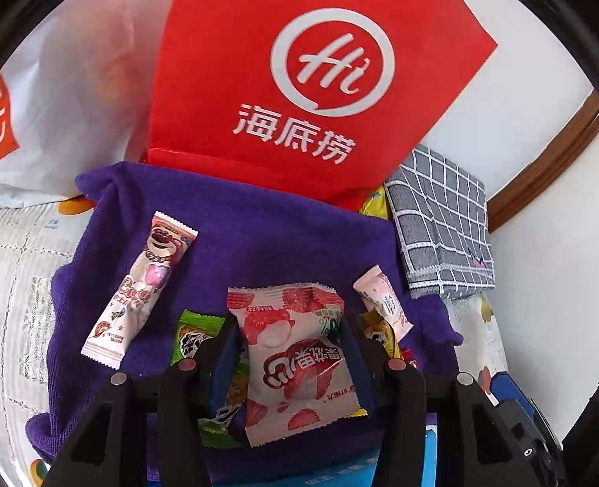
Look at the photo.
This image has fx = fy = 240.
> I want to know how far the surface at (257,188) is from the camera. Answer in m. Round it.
roughly 0.20 m
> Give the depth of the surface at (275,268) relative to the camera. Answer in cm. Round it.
roughly 20 cm
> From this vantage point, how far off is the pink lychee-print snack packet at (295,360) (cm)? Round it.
roughly 10 cm
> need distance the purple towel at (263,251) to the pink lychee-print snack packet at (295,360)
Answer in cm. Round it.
roughly 11 cm
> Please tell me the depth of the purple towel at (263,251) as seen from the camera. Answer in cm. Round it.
roughly 20 cm
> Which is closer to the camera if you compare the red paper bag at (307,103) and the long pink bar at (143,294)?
the long pink bar
